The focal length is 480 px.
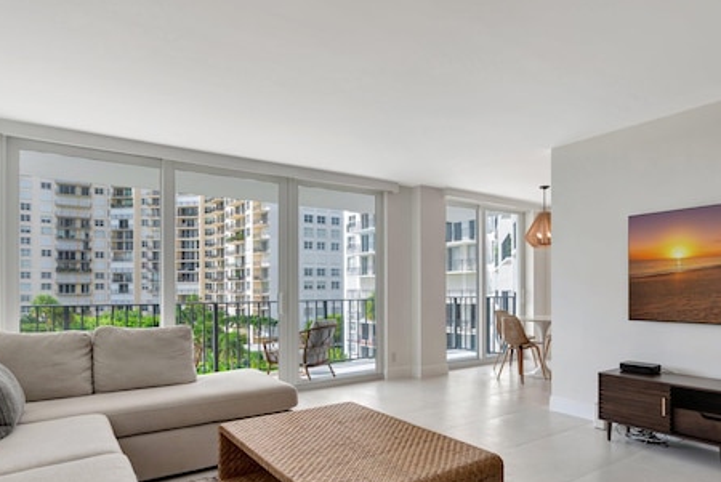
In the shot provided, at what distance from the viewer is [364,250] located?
588 centimetres

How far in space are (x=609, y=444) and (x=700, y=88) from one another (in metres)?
2.45

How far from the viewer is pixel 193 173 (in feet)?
15.6

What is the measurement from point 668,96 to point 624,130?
2.06ft

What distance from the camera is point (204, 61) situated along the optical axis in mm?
2840

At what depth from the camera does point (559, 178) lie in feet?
13.7

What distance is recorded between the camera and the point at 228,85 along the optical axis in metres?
3.15

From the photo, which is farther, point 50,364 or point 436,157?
point 436,157

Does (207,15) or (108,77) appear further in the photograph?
(108,77)

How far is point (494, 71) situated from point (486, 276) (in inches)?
171

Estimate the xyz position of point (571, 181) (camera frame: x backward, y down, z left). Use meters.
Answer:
(-4.06, -0.51, -1.84)

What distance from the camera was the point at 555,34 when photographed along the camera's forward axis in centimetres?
238

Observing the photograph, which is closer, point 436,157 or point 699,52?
point 699,52

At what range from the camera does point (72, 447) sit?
2206 mm

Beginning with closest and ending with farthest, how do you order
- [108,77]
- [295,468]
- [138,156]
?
[295,468], [108,77], [138,156]

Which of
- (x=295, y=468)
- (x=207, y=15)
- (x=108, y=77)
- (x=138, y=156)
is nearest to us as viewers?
(x=295, y=468)

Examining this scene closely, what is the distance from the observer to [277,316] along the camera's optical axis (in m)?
5.10

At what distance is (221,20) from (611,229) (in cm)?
309

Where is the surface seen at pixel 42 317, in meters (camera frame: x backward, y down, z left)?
(-4.19, 0.65, 2.56)

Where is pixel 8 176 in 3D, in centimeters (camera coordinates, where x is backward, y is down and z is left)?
(-408, -47, 267)

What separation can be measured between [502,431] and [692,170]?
92.7 inches

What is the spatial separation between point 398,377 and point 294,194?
2496 millimetres

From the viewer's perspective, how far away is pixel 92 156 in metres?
4.39
